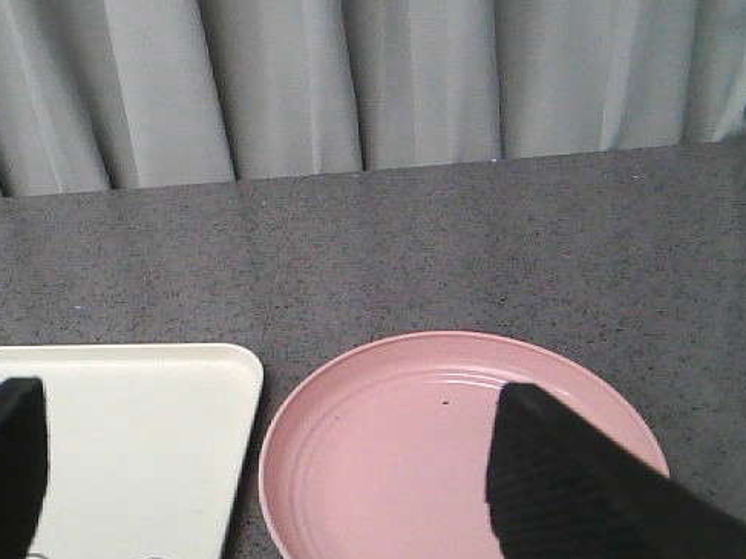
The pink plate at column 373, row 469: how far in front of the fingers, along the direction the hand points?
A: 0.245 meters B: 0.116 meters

A: 0.245 meters

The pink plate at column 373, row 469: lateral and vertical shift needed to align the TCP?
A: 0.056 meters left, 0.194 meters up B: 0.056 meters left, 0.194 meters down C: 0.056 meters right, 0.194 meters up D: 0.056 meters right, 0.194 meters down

D: 0.056 meters right, 0.194 meters down

